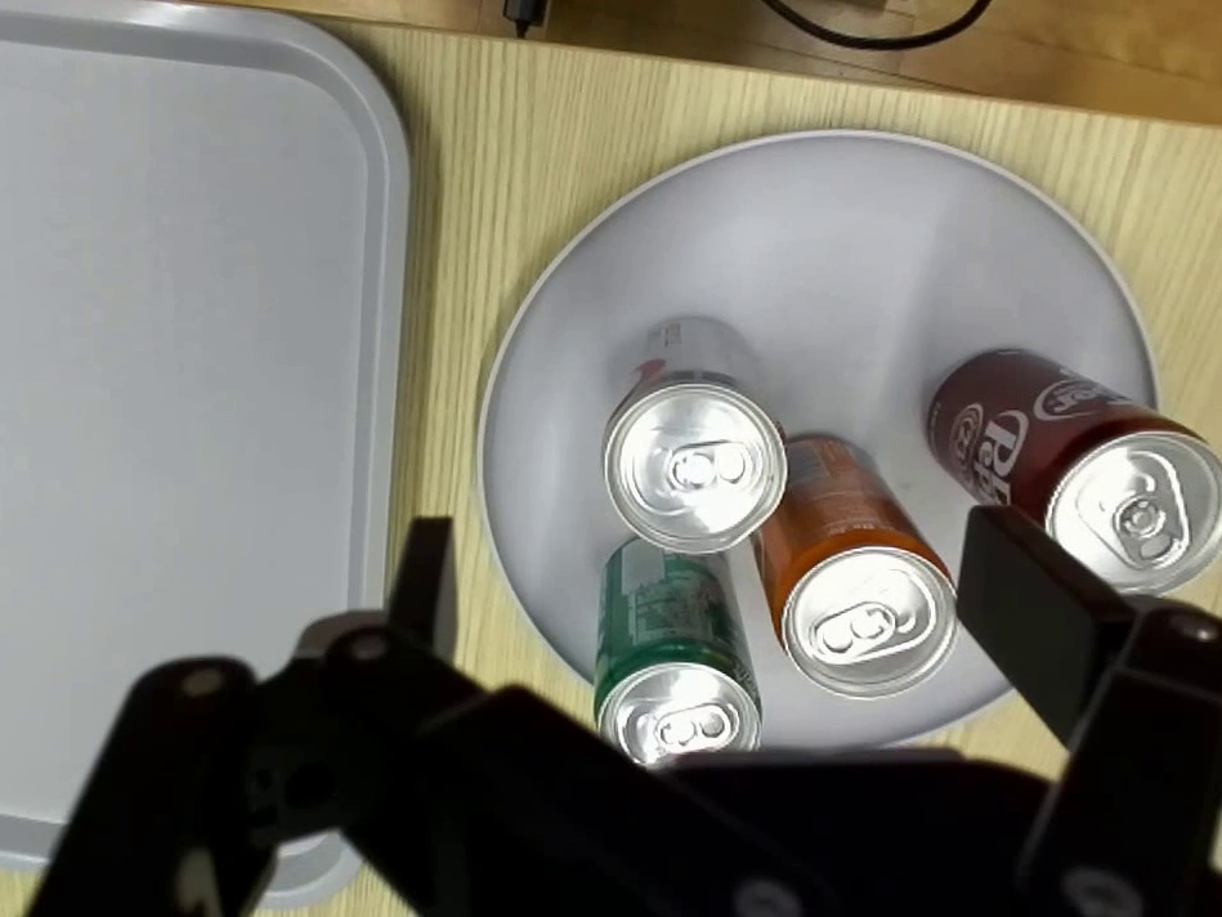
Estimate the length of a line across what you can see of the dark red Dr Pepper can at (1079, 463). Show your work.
Actual size ≈ 11.1 cm
Endpoints: (945, 379), (1220, 552)
Apparent size = √((1220 − 945)² + (552 − 379)²) = 325 px
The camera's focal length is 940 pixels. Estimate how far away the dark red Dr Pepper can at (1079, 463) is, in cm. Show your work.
Depth = focal length × actual size / apparent size = 940 × 11.1 / 325 = 32.1 cm
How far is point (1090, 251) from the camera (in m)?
0.345
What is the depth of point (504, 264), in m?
0.378
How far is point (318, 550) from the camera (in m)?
0.422
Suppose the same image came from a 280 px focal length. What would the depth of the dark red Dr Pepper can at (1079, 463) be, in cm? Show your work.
Depth = focal length × actual size / apparent size = 280 × 11.1 / 325 = 9.6 cm
